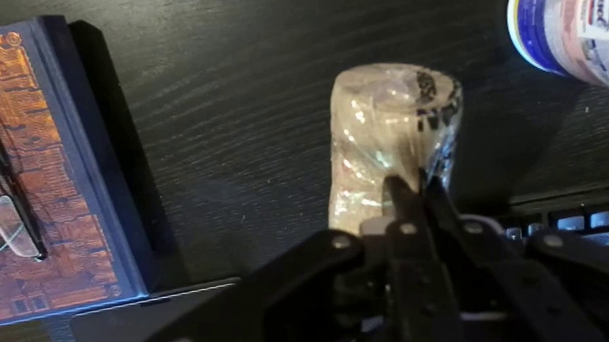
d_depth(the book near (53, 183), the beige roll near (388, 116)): 224 millimetres
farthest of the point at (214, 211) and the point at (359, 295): the point at (214, 211)
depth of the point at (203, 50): 400 millimetres
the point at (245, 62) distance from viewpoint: 402 millimetres
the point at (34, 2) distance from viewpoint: 394 millimetres
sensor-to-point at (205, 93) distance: 411 millimetres
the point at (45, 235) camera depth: 400 millimetres
